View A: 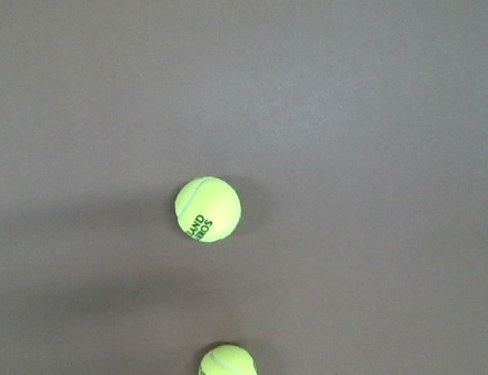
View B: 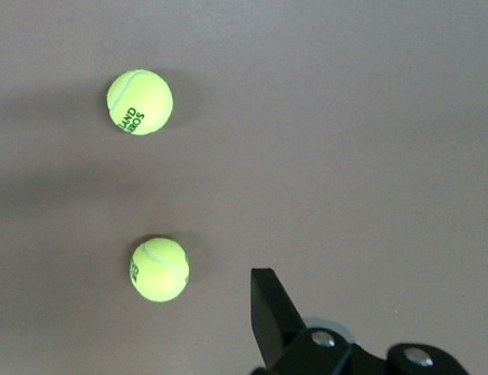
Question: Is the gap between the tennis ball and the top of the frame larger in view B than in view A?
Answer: no

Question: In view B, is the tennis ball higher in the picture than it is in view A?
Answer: yes

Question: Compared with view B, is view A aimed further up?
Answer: yes

